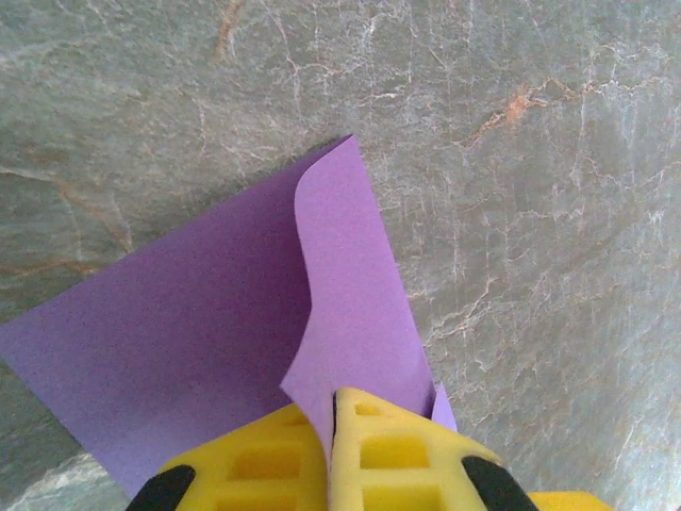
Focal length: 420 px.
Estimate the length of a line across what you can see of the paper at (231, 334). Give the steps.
Actual span ~ 9.9 cm
Opposite edges: (46, 404), (397, 272)
Apparent span = sqrt((397 - 46)**2 + (404 - 272)**2) = 375 px
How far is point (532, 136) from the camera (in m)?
0.181
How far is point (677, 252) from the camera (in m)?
0.346
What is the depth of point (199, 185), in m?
0.097
